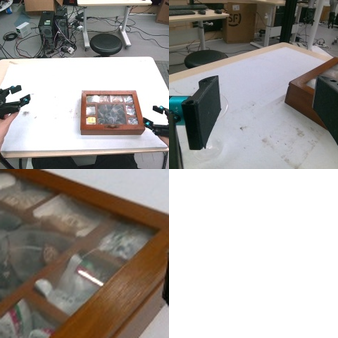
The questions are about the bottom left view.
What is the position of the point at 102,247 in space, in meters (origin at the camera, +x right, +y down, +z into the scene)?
(0.013, -0.004, 0.233)

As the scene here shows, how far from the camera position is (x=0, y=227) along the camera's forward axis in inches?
9.73

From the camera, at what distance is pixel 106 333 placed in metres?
0.16

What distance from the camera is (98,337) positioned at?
0.528ft

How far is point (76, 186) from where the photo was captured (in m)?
0.29

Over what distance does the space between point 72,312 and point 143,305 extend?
0.147ft

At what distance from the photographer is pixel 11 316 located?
179 millimetres

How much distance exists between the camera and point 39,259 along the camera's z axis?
0.22m

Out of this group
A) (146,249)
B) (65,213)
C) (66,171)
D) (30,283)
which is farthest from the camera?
(66,171)

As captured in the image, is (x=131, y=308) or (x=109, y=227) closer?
(x=131, y=308)

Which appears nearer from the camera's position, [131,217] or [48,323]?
[48,323]

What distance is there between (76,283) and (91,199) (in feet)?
0.32

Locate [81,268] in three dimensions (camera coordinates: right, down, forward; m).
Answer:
(-0.003, 0.011, 0.217)

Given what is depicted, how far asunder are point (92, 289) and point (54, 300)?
0.03m

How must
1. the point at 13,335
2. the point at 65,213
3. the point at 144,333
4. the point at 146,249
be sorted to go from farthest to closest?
the point at 65,213
the point at 144,333
the point at 146,249
the point at 13,335

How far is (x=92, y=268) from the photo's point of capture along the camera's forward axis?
0.22m

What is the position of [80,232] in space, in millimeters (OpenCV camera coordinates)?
(-4, -17, 247)

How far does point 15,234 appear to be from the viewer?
241 millimetres

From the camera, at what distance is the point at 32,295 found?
0.19 m

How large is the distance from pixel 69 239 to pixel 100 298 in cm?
7.3

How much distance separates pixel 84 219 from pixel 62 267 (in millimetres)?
63

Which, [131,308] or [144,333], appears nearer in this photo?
[131,308]

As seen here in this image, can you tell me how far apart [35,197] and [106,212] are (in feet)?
0.23
